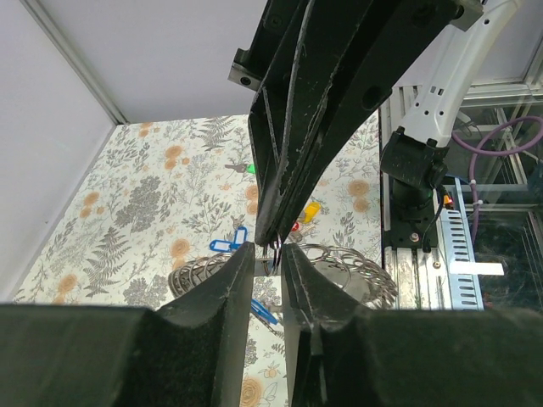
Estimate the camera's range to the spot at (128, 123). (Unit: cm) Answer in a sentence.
Looking through the camera, the spot at (128, 123) is about 96.7 cm away.
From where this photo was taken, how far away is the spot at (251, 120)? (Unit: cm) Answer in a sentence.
The estimated depth of the spot at (251, 120) from the camera is 18.3 cm.
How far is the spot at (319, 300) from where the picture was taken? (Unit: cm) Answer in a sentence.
The estimated depth of the spot at (319, 300) from the camera is 8.2 cm.
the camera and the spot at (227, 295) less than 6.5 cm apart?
No
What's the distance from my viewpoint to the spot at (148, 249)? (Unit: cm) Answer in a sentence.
The distance between the lens and the spot at (148, 249) is 64.5 cm.
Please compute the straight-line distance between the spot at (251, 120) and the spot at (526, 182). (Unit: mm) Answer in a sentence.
Going straight from the spot at (251, 120) to the spot at (526, 182) covers 1158 mm.
